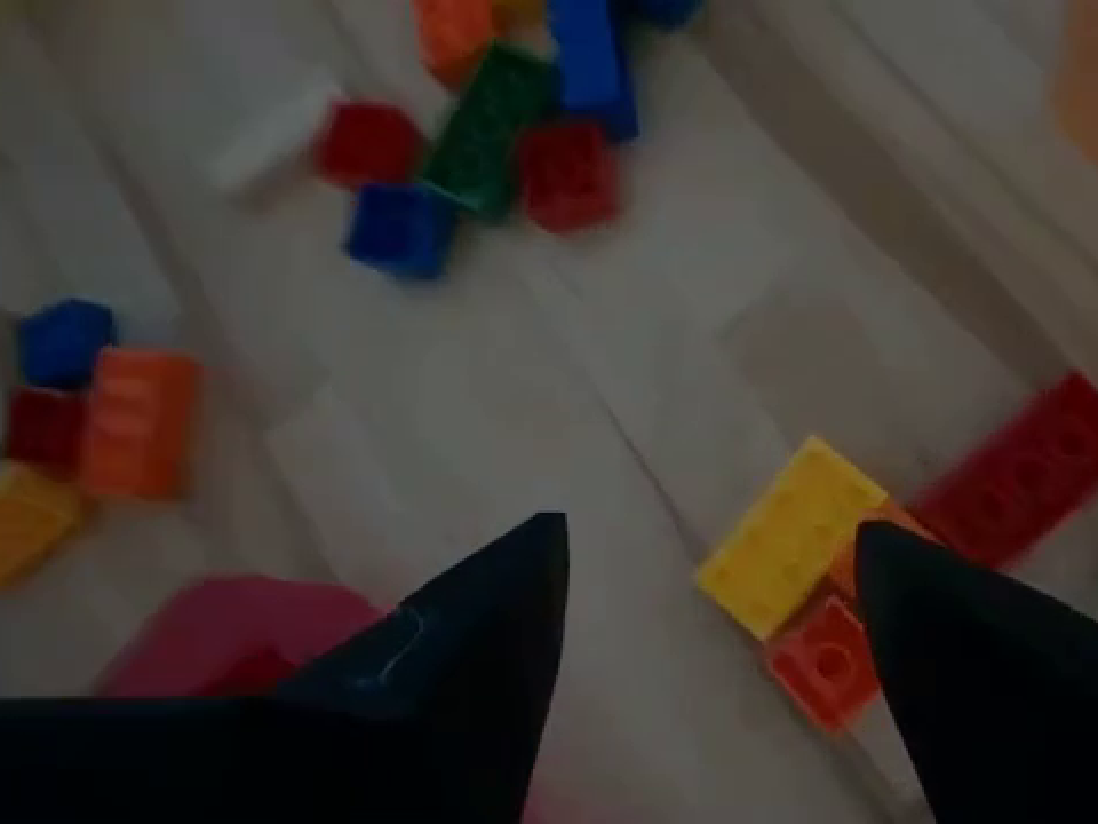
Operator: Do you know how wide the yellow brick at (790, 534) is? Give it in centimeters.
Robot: approximately 3.2 cm
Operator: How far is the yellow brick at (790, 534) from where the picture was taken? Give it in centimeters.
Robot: approximately 24.5 cm
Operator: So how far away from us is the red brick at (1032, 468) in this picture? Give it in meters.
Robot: approximately 0.230 m
